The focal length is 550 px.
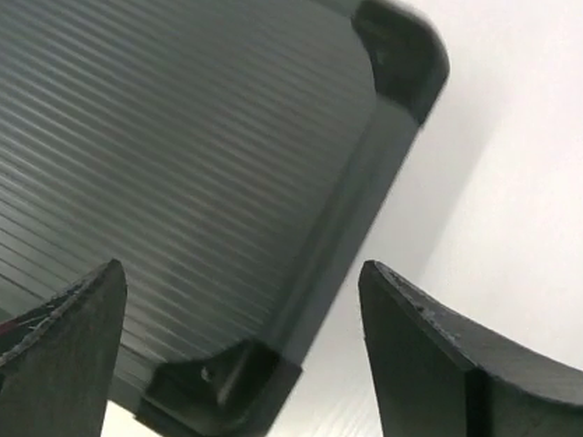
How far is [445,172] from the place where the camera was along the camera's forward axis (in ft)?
1.09

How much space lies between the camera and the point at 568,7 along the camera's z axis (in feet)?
1.19

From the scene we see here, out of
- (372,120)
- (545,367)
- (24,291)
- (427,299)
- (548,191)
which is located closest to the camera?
(545,367)

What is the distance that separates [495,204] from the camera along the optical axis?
33.4cm

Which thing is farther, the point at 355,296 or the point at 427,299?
the point at 355,296

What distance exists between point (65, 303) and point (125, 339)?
0.344 feet

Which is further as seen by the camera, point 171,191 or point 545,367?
point 171,191

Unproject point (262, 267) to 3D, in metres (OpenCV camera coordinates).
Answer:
(-0.012, 0.019, 0.218)

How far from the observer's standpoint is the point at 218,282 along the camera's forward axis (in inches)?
8.45

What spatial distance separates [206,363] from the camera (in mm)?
209

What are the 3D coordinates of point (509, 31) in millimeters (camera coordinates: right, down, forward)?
(140, -120, 355)

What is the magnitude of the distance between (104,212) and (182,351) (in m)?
0.06

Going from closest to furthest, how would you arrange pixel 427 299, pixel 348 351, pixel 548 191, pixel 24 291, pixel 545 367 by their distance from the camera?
pixel 545 367 < pixel 427 299 < pixel 24 291 < pixel 348 351 < pixel 548 191

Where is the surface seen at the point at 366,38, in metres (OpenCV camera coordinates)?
(0.033, -0.079, 0.239)

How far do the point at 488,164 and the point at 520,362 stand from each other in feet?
0.89

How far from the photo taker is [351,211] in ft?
0.75

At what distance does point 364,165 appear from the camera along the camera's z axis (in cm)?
23.3

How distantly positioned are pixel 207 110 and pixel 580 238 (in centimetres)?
24.1

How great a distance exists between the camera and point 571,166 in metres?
0.34

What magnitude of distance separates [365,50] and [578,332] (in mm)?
210

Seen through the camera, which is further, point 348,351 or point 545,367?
point 348,351

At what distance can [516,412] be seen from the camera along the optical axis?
0.07 m

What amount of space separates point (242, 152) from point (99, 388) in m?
0.12
